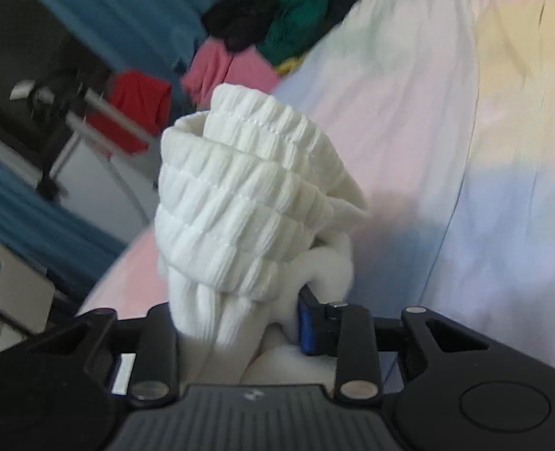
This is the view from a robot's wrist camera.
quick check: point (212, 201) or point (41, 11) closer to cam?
point (212, 201)
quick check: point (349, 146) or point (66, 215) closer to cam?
point (349, 146)
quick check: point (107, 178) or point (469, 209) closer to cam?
point (469, 209)
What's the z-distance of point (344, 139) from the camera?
~16.3 inches
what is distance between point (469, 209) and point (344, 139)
~7.5 inches
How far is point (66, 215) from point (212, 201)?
~82.5 inches
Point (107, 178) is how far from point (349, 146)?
~66.7 inches
